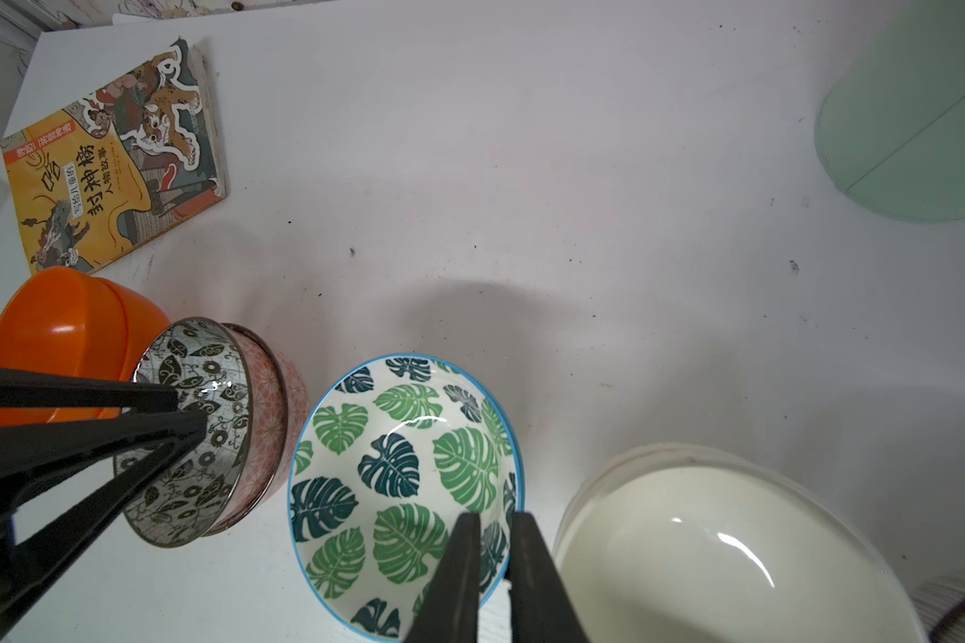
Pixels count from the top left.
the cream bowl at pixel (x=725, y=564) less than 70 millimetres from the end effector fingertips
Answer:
Nope.
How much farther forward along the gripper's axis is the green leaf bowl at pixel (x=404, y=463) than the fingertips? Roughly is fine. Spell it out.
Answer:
One hundred two millimetres.
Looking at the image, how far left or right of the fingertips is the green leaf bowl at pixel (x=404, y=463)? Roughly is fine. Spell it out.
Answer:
Left fifty-two millimetres.
